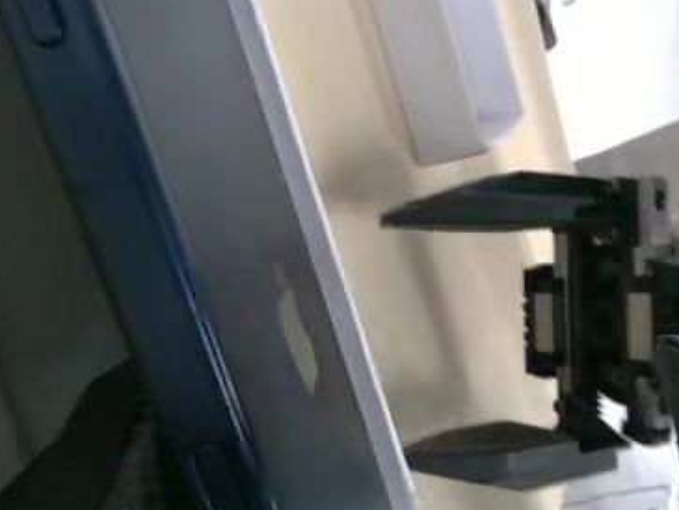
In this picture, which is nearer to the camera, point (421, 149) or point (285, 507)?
point (285, 507)

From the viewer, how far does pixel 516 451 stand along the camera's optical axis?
0.630ft

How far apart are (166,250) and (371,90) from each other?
0.677ft

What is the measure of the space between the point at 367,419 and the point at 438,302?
108 mm

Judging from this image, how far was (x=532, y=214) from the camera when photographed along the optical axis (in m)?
0.21

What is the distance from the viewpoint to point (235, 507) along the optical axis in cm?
6.7

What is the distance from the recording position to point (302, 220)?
165 mm

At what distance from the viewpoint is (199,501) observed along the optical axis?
6.7 cm

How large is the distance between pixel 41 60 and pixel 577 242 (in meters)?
0.20

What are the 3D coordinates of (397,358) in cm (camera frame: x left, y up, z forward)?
(-1.9, -3.3, 23.4)

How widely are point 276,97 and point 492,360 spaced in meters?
0.19

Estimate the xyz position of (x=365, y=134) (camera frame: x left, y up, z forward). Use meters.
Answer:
(-0.009, 0.040, 0.248)

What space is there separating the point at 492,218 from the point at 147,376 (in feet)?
0.51

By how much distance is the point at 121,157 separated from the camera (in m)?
0.06

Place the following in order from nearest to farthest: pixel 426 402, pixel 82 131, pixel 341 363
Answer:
pixel 82 131, pixel 341 363, pixel 426 402

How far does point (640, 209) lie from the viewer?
0.21 meters

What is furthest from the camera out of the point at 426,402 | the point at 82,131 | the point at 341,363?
the point at 426,402

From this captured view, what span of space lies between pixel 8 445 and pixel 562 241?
186 mm

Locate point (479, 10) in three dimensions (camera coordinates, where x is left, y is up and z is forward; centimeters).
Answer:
(-6.5, 11.3, 34.0)

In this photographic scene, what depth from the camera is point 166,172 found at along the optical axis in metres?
0.07

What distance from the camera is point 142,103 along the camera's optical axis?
0.223ft

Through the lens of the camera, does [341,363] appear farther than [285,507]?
Yes

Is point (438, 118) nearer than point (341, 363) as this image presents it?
No
